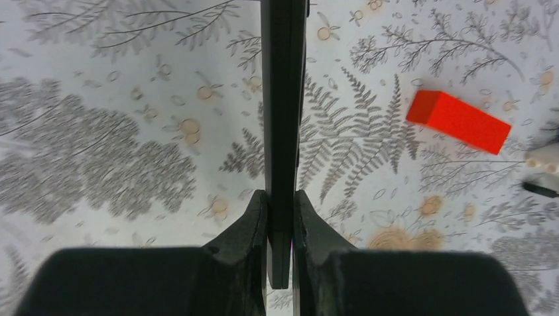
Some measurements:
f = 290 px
1. Pick the farther one: point <35, 21> or point <535, 134>.
Point <535, 134>.
2. Say the depth of point <414, 164>.
Roughly 23.5 cm.
3. Point <132, 191> vs point <274, 154>: is the first one farther from the camera? Reply YES or NO.
YES.
4. What's the as-the-crow-flies distance from point <535, 134> to point <35, 21>?
Roughly 38.3 cm.
5. Length of the straight line joining point <132, 191> and point <475, 96>?
Roughly 27.1 cm.
6. How far is point <430, 79> from me, looking through this camera?
Roughly 21.8 cm.
7. Camera-to-point <475, 96> range?
Roughly 23.1 cm.
8. From point <414, 164>, how far is point <430, 79>?
Roughly 6.8 cm.
